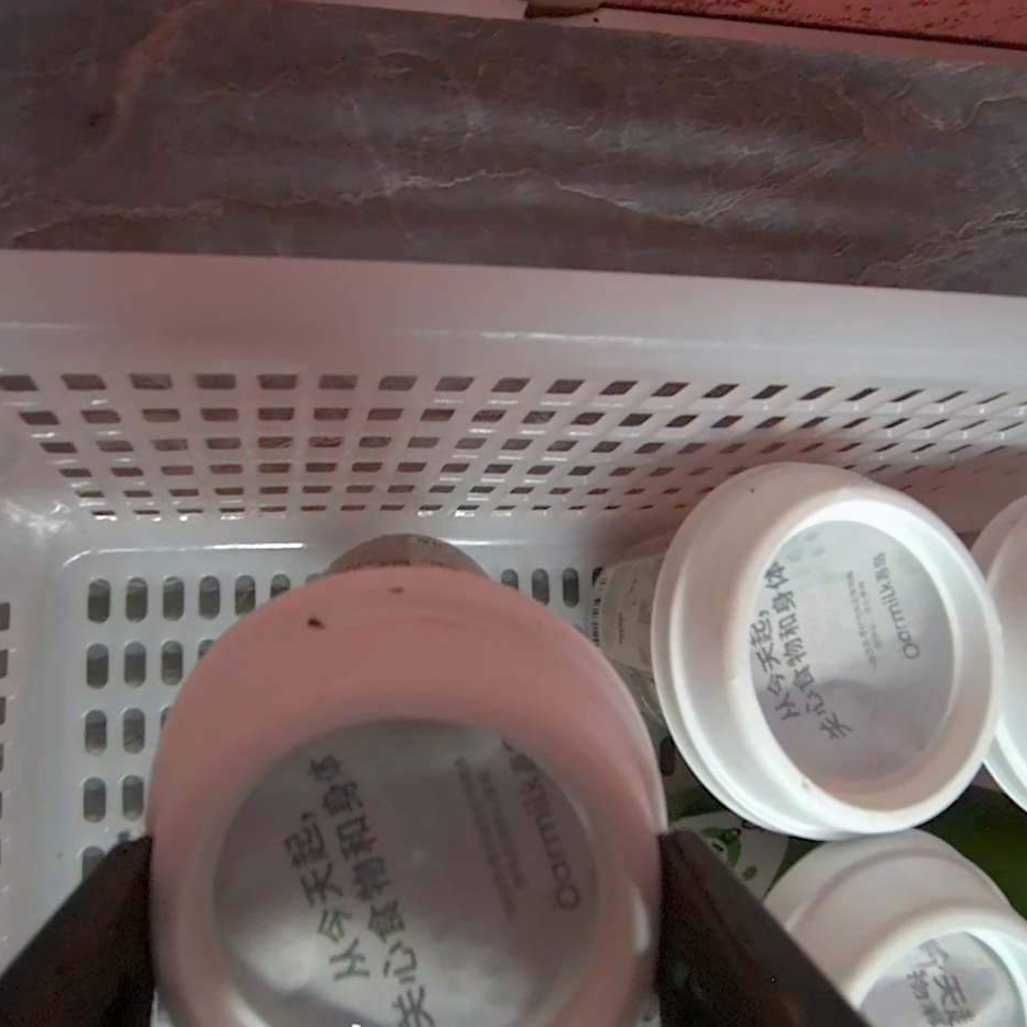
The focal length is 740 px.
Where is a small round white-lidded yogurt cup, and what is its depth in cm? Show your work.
Pixel: (796, 629)
Opposite edges: (683, 755), (965, 548)
Apparent span = sqrt((965 - 683)**2 + (755 - 548)**2) = 350 px
Real span ~ 6.9 cm
Depth = focal length * real span / apparent span = 740 * 6.9 / 350 = 14.6 cm
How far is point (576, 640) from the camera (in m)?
0.096
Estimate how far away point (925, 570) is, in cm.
15.1
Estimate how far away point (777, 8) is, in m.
0.280
